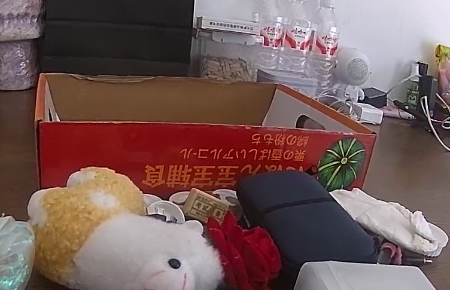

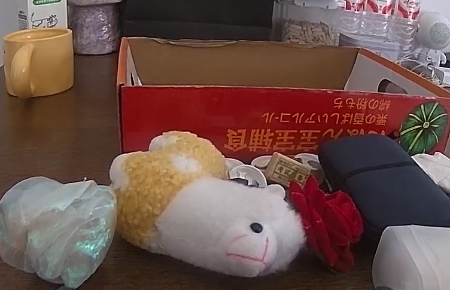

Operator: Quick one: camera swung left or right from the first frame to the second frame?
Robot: left
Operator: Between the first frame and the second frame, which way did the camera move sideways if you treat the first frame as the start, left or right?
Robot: left
